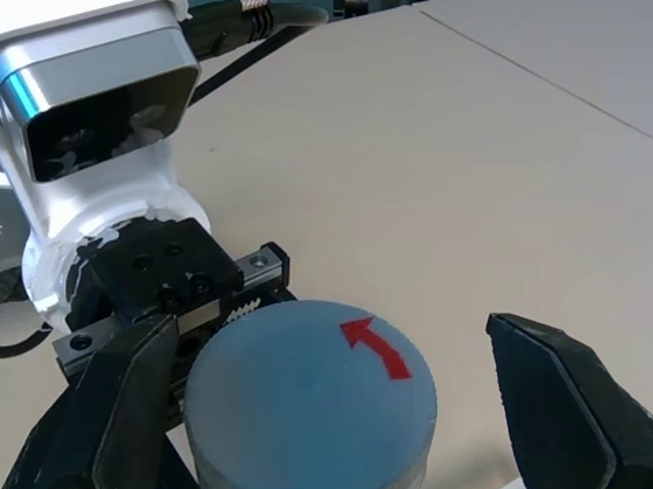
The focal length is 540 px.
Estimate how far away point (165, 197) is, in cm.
17.6
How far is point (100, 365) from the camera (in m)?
0.097
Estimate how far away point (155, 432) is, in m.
0.105
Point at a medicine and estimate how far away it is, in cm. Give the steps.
Location: (310, 398)
Edges: (186, 399), (428, 450)
Size in the image = √((428 − 186)² + (450 − 399)²) = 247 px
Real size ≈ 4.7 cm
Depth = focal length × real size / size in the image = 540 × 4.7 / 247 = 10.3 cm
